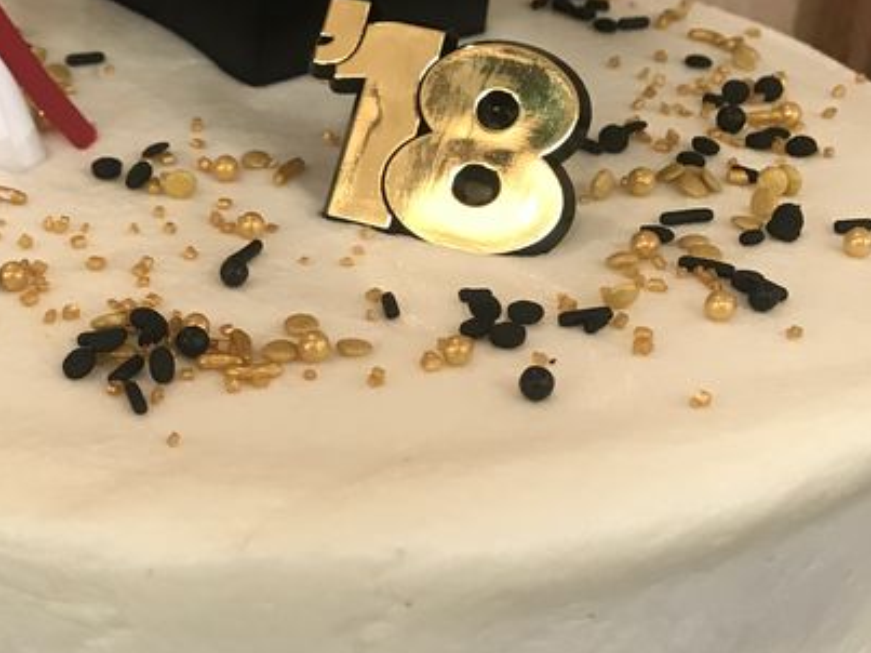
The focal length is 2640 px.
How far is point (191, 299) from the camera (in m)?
0.387
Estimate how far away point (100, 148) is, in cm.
43.0
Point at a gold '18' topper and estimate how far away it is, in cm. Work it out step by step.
Position in the image: (450, 135)
Endpoints: (316, 48), (573, 210)
Apparent span = sqrt((573 - 316)**2 + (210 - 48)**2) = 304 px
Physical span ~ 4.6 cm
Distance from the camera = focal length * physical span / apparent span = 2640 * 4.6 / 304 = 39.9 cm
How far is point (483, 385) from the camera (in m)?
0.367
